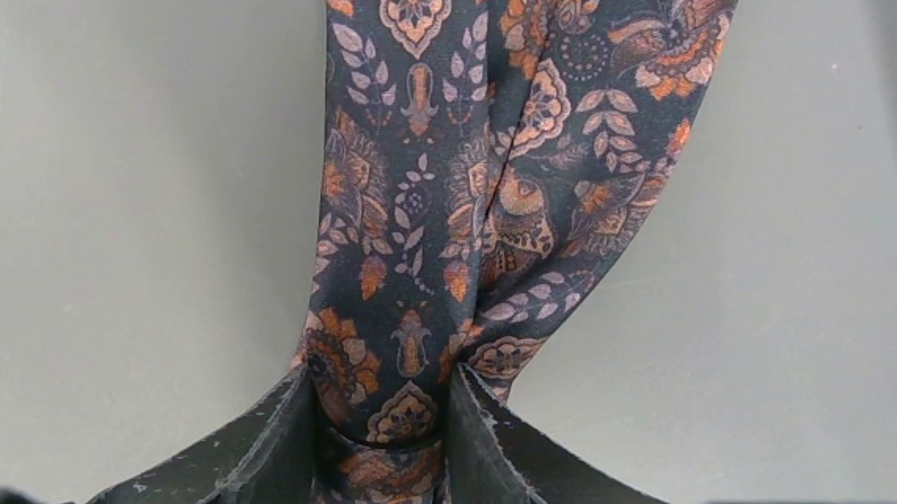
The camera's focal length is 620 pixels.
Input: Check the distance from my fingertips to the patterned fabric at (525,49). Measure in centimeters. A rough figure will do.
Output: 8 cm
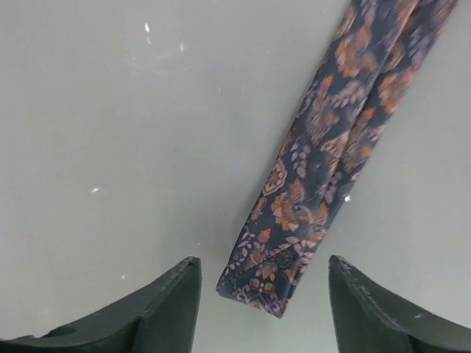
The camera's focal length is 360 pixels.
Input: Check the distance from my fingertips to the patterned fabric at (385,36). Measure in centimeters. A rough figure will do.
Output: 13 cm
